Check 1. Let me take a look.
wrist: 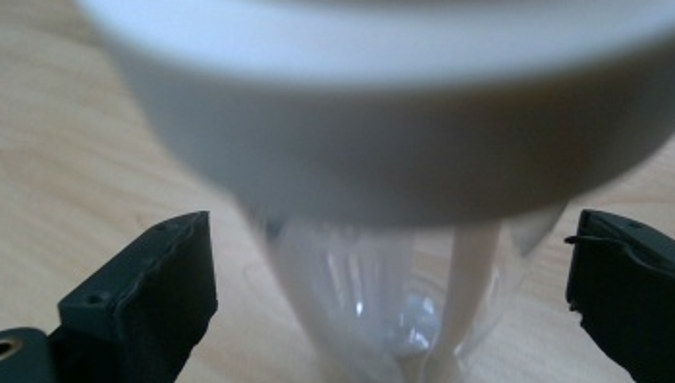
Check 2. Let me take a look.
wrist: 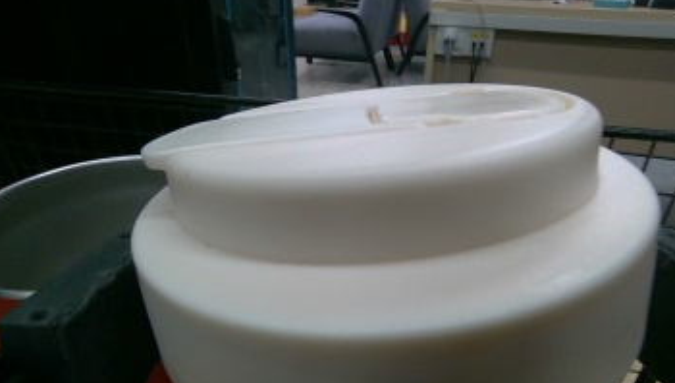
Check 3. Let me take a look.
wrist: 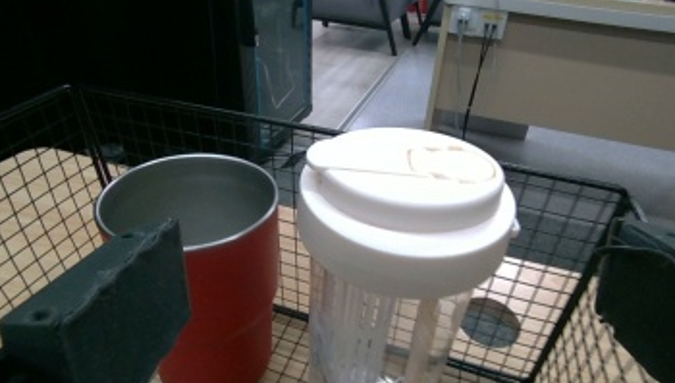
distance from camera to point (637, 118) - 1318 mm
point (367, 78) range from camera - 2623 mm
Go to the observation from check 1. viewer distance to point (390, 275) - 191 mm
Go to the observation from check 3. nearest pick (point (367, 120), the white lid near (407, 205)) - the white lid near (407, 205)
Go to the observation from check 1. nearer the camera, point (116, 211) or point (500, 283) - point (500, 283)
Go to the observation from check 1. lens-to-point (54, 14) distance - 406 mm
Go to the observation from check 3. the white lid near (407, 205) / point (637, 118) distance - 1534 mm
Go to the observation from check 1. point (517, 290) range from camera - 190 mm
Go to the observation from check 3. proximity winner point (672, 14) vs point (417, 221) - point (417, 221)
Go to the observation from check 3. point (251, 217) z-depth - 249 mm
